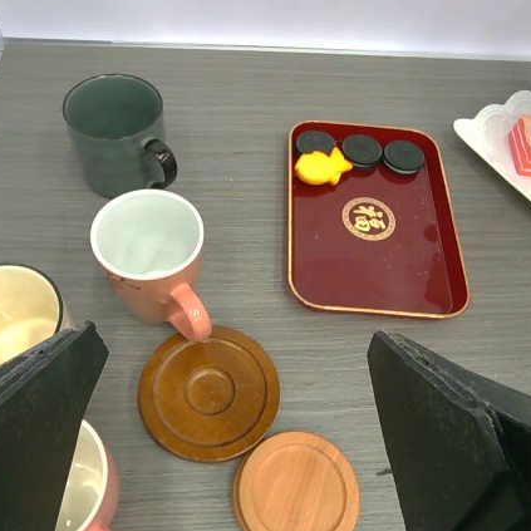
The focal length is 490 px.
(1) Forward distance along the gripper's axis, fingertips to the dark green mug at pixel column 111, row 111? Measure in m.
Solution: About 0.363 m.
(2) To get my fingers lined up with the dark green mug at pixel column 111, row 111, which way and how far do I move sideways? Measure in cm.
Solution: 12.6 cm to the left, roughly.
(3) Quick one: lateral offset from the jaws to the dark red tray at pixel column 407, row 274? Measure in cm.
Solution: About 16.1 cm to the right, I think.
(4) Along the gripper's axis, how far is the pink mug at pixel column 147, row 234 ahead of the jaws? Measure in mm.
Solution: About 210 mm along the axis.
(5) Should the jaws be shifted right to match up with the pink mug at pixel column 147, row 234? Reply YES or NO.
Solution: NO
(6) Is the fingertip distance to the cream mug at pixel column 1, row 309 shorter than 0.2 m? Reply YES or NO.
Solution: NO
